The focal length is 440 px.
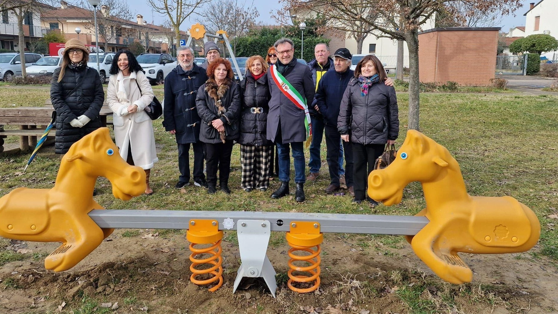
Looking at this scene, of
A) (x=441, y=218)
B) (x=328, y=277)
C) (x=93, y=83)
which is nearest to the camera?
(x=441, y=218)

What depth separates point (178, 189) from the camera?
18.8 ft

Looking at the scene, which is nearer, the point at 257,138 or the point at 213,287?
the point at 213,287

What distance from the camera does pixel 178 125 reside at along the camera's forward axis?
5.58 meters

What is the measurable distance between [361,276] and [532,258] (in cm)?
158

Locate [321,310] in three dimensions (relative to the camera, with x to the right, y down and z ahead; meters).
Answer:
(0.28, 1.02, 2.94)

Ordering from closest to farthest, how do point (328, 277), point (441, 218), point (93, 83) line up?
point (441, 218)
point (328, 277)
point (93, 83)

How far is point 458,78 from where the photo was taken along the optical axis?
1842 cm

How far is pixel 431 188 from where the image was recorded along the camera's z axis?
290cm

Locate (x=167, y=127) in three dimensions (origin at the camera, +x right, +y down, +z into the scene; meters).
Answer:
(-1.41, -0.37, 5.61)

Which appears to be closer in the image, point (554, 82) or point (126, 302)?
point (126, 302)

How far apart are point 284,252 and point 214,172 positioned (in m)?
1.96

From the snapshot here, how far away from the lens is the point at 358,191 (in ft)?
16.8

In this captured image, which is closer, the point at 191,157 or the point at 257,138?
the point at 257,138

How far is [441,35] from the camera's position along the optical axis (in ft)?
61.4

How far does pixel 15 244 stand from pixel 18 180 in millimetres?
2414

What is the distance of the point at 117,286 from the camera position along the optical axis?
10.5ft

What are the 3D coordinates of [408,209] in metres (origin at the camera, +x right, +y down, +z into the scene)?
(1.43, 0.58, 4.91)

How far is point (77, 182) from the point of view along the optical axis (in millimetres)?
3031

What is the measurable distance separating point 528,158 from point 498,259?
431 cm

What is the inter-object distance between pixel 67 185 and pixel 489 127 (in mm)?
9579

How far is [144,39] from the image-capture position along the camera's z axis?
189 ft

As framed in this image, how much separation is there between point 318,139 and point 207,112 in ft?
5.28
